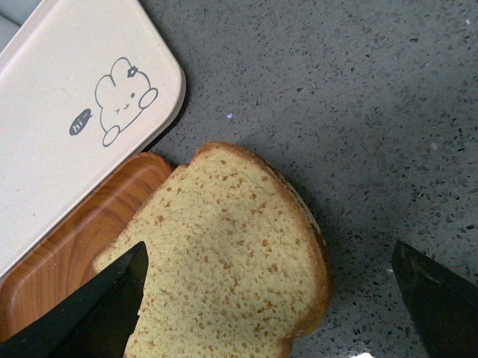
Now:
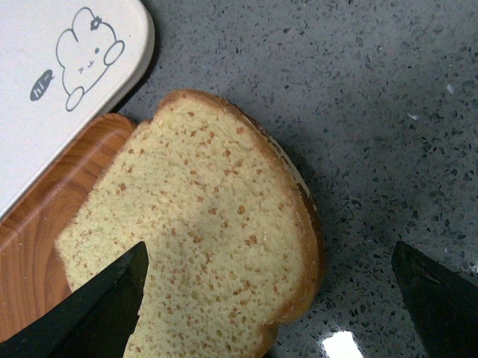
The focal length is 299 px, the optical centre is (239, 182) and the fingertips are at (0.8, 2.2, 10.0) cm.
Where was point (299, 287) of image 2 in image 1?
[312, 307]
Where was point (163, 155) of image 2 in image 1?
[198, 194]
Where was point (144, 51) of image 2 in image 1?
[176, 99]
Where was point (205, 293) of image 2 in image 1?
[233, 311]
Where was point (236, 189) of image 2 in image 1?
[260, 226]
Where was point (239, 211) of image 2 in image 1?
[262, 243]
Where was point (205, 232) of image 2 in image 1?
[234, 260]
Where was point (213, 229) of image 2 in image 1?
[240, 257]
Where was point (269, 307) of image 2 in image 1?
[287, 323]
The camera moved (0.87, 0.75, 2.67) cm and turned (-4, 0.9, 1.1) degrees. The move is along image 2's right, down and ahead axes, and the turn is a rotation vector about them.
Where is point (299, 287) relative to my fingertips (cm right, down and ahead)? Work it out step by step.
Match in image 1: (312, 307)
Lens distortion: small
Without the rotation = (312, 307) rotated by (4, -0.9, -1.1) degrees = (307, 281)
Parallax in x = 307 - 299 = 8 px, too small to triangulate
Estimated depth: about 9.2 cm
Right of the camera = (x - centre x) * depth / focal length = (299 - 239) * 9.2 / 299 = 1.8 cm
Down from the camera = (y - centre y) * depth / focal length = (287 - 182) * 9.2 / 299 = 3.2 cm
Offset = (right, down, depth) - fingertips = (1.8, 3.2, 9.2) - (0.8, 2.2, 10.0) = (1.0, 1.0, -0.8) cm
Is that point where the fingertips would close? yes
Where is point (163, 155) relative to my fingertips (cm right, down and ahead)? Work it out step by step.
Match in image 1: (198, 194)
Lens distortion: small
Without the rotation = (198, 194) rotated by (4, -0.9, -1.1) degrees = (193, 174)
Parallax in x = 193 - 163 = 30 px
Pixels from centre = 193 - 239 = -46 px
Depth = (focal length * move right - pixels from centre * move ahead) / parallax = (299 * 0.87 - (-46) * 2.67) / 30 = (260.13 - (-122.82)) / 30 = 382.95 / 30 = 12.8 cm
Right of the camera = (x - centre x) * depth / focal length = (163 - 239) * 12.8 / 299 = -3.3 cm
Down from the camera = (y - centre y) * depth / focal length = (155 - 182) * 12.8 / 299 = -1.2 cm
Offset = (right, down, depth) - fingertips = (-3.3, -1.2, 12.8) - (0.8, 2.2, 10.0) = (-4.1, -3.4, 2.8) cm
Is that point where the fingertips would close? no
